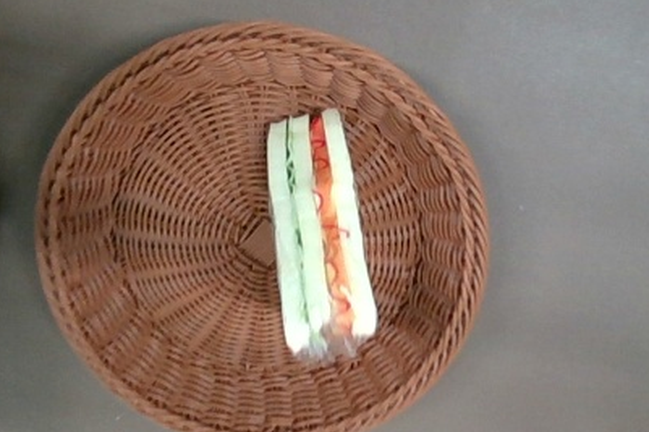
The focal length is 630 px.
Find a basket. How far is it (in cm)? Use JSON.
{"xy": [159, 269], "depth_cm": 45.0}
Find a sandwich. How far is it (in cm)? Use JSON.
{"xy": [319, 235], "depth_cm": 36.0}
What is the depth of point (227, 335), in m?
0.468
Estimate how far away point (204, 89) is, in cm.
40.6
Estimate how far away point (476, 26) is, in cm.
40.5
